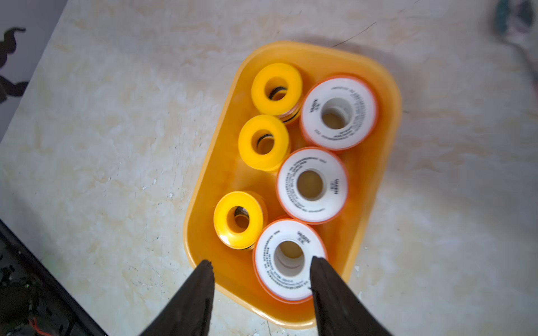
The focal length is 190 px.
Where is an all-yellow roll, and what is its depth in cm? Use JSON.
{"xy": [262, 128], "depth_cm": 21.5}
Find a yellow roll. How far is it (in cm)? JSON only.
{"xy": [239, 216], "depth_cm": 23.0}
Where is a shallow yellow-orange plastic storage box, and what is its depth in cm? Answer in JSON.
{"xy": [227, 175], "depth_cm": 24.1}
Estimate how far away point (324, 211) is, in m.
0.184
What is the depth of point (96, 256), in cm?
30.1
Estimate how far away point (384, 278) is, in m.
0.211
